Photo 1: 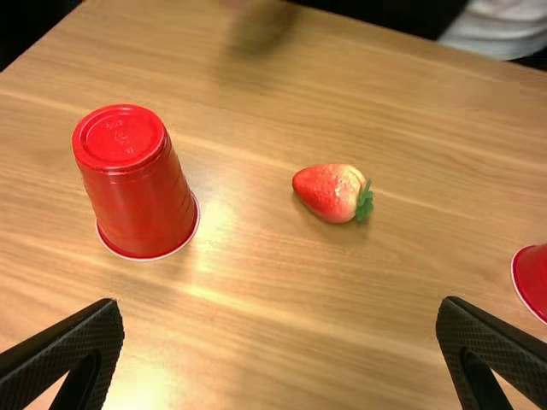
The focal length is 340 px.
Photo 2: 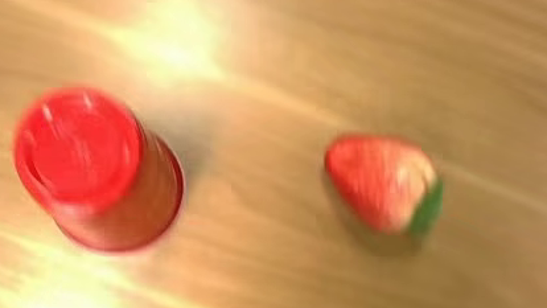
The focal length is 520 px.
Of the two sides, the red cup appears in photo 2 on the left.
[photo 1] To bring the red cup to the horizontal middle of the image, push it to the right.
